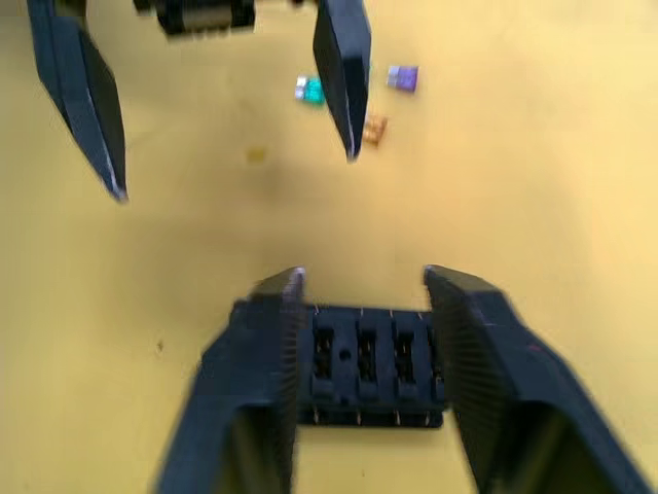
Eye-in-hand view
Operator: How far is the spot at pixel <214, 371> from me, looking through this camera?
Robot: ~6.3 cm
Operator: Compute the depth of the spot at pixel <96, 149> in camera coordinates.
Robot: ~11.3 cm
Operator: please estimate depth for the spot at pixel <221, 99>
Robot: ~22.0 cm
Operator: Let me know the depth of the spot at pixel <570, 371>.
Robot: ~6.4 cm
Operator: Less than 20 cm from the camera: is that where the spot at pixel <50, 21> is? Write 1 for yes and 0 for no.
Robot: 1
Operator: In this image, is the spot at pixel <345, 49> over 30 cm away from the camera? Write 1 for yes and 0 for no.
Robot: 0
